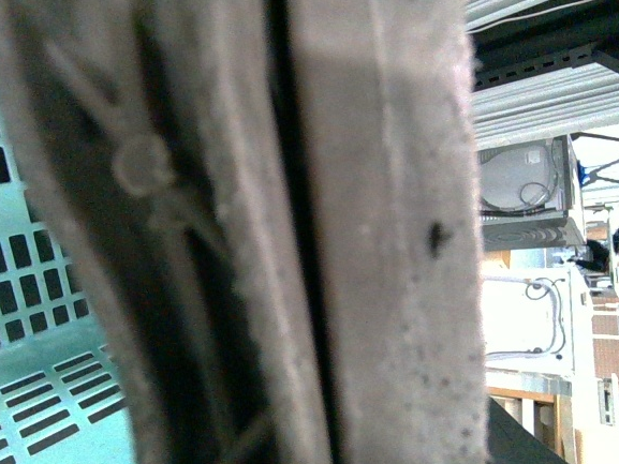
Q: I'd like the distance from the camera to pixel (569, 71).
A: 63.8 cm.
Q: Pick the farther one: pixel (577, 17) or pixel (77, 394).
A: Pixel (577, 17).
Q: Is distance camera to pixel (82, 437) smaller than 13 cm? (Y/N)
A: N.
Q: Is the camera more than 12 cm away from pixel (47, 297)? (Y/N)
A: Y.
